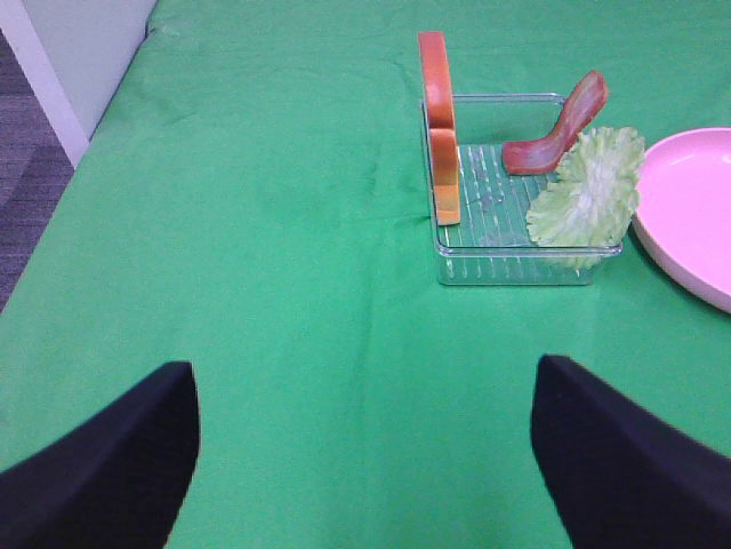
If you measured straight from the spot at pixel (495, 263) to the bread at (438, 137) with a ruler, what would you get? about 4.1 in
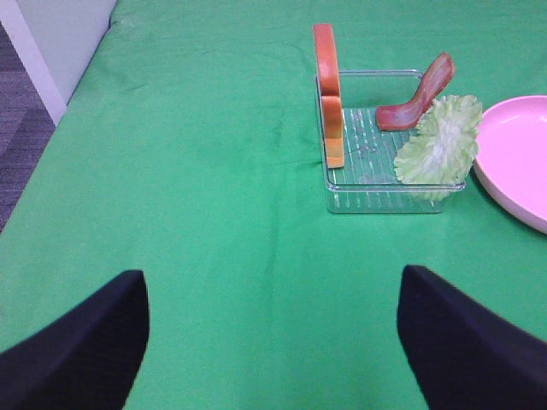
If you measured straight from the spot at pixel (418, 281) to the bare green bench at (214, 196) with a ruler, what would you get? about 14.5 in
